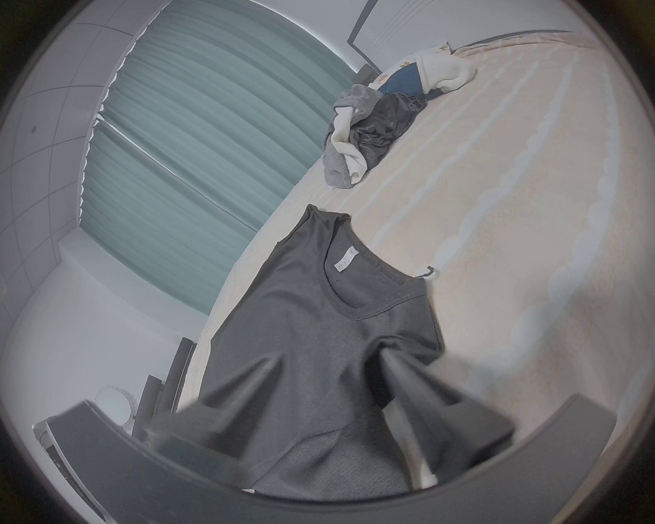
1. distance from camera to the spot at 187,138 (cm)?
Depth: 109.4 centimeters.
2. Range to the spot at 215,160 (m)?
It's about 1.268 meters away.
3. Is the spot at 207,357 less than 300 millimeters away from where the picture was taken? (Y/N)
N
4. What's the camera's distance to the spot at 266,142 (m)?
The spot at 266,142 sits about 1.277 meters away.
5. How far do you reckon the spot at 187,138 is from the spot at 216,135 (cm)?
Around 29.6 centimeters, point to point.
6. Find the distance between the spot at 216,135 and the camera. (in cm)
That's 115.7 centimeters.
